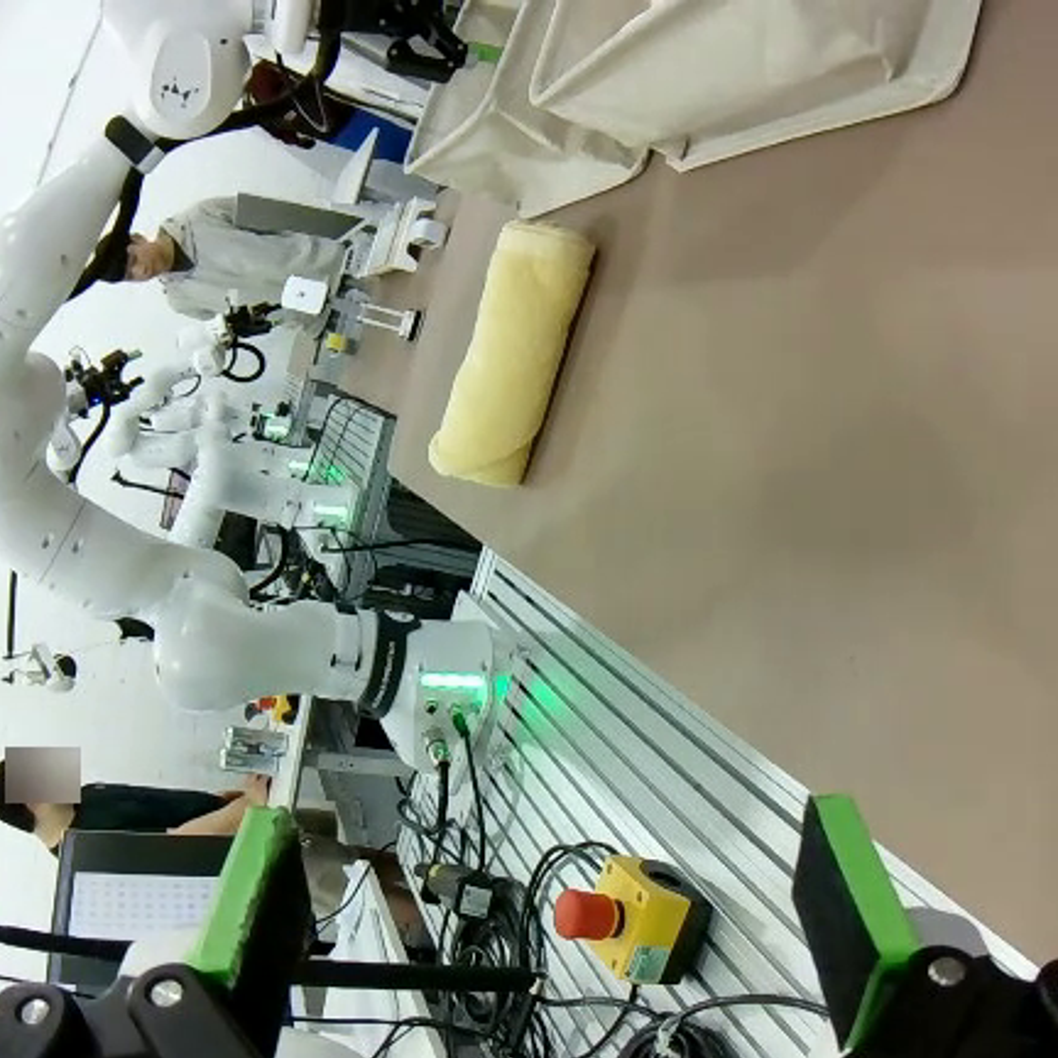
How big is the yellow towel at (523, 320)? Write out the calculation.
True span ≈ 20.6 cm
Edge pixels: (471, 478), (554, 227)
Apparent span = √((554 − 471)² + (478 − 227)²) = 264 px
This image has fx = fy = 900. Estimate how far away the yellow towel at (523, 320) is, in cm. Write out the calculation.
Depth = focal length × true span ÷ apparent span = 900 × 20.6 ÷ 264 = 70.2 cm
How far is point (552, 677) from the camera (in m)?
0.929
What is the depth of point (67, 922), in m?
1.070
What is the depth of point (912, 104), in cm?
35.8
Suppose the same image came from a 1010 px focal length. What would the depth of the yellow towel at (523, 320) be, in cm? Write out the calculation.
Depth = focal length × true span ÷ apparent span = 1010 × 20.6 ÷ 264 = 78.8 cm
